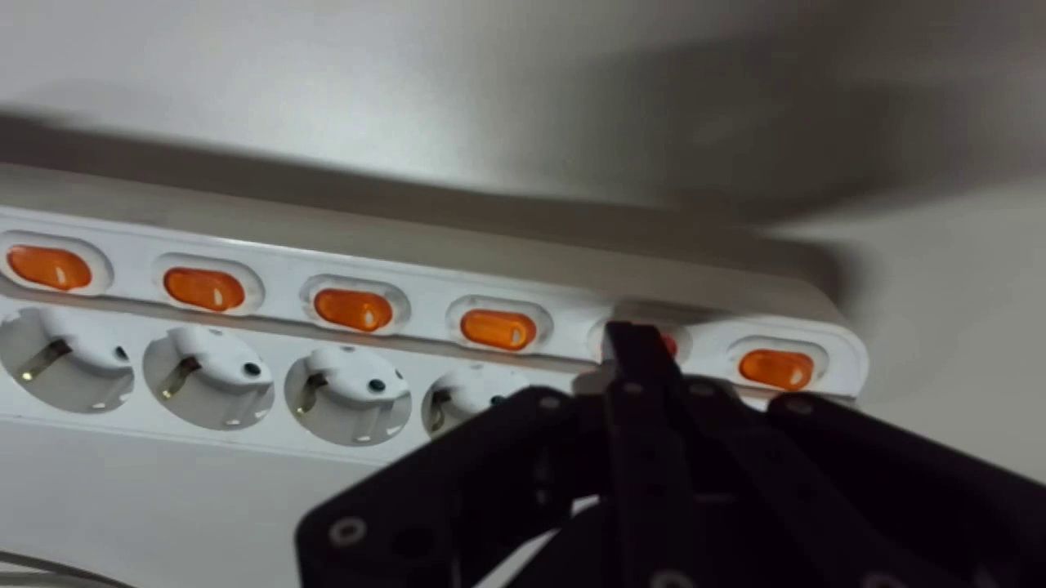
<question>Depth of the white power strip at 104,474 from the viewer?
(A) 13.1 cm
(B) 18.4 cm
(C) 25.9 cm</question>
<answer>C</answer>
